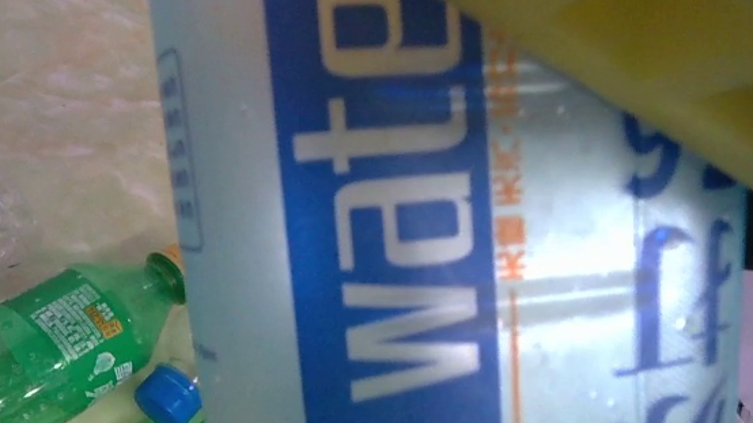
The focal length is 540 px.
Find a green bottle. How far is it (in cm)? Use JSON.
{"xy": [25, 366], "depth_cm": 21.2}
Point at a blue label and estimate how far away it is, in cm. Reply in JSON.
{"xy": [378, 70], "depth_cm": 4.6}
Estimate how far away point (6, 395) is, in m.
0.21
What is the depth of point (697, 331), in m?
0.05
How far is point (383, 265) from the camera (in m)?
0.05
